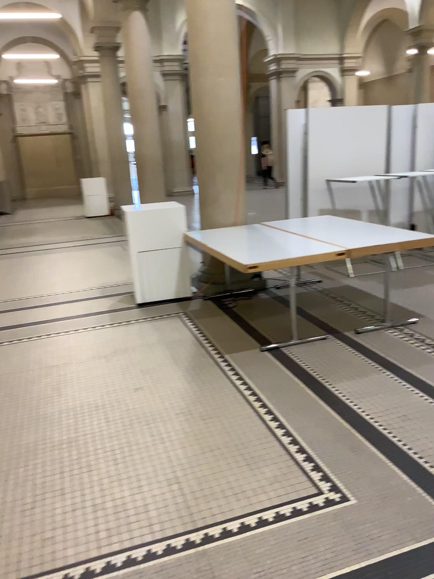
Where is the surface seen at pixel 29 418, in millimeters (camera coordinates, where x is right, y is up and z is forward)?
(-1143, -828, 2949)

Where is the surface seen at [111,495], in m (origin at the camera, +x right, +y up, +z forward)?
(-0.49, -0.99, 2.25)

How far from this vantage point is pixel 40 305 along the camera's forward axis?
16.2 ft

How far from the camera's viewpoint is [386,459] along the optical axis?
7.77ft

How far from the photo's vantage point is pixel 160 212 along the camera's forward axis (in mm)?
4910

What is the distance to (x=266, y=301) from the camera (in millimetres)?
4809

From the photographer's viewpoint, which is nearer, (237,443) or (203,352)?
(237,443)

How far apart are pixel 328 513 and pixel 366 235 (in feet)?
8.85

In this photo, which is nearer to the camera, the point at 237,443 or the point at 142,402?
the point at 237,443

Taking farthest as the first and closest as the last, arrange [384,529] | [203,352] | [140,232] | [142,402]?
1. [140,232]
2. [203,352]
3. [142,402]
4. [384,529]

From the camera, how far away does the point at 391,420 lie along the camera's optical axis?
8.74 feet

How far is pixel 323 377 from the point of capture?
3213 mm

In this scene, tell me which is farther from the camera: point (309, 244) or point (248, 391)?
point (309, 244)

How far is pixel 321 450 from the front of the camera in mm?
2461

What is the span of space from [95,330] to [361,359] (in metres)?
2.33

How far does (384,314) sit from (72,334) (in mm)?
2788

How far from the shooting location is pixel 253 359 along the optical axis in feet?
11.7

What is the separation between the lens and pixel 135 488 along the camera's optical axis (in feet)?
7.48

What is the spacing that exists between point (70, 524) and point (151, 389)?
47.6 inches

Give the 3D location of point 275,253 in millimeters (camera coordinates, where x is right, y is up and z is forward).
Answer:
(449, 224, 3617)

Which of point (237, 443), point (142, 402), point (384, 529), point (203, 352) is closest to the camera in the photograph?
point (384, 529)

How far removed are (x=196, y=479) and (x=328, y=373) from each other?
1.32 m

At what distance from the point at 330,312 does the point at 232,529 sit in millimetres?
2691
